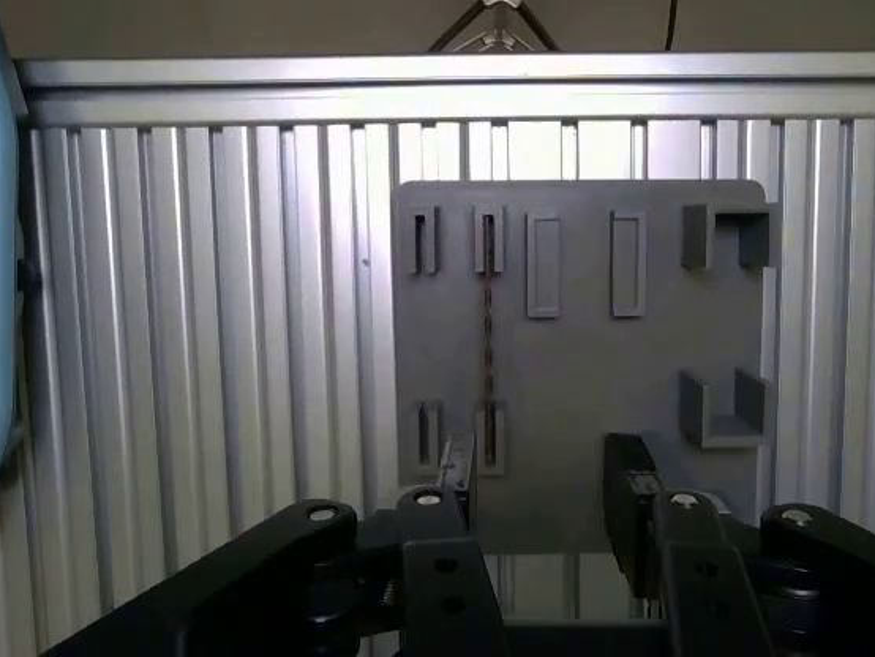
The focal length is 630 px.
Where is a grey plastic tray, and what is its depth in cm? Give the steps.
Position in the image: (626, 281)
Edge pixels: (585, 182), (585, 550)
Apparent span = 550 - 182 = 368 px
Real span: about 21.4 cm
Depth = focal length * real span / apparent span = 630 * 21.4 / 368 = 36.6 cm
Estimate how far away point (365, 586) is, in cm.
10.6
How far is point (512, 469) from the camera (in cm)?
36.0
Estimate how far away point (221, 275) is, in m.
0.358
